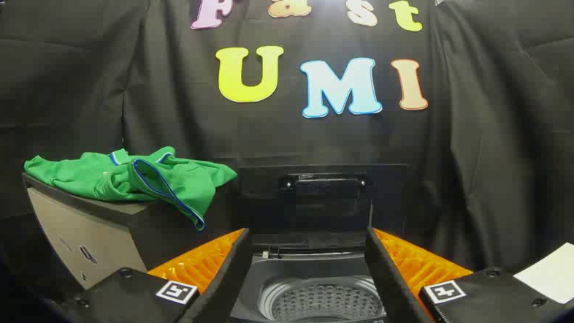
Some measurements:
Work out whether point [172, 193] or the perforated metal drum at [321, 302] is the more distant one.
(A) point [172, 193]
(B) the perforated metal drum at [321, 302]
B
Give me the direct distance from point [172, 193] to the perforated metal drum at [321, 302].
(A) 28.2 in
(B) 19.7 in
B
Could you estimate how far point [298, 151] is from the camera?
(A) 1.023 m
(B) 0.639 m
A
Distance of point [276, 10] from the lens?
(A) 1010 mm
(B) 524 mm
A
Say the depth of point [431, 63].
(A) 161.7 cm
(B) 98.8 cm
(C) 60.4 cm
B
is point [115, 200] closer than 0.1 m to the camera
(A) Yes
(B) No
B
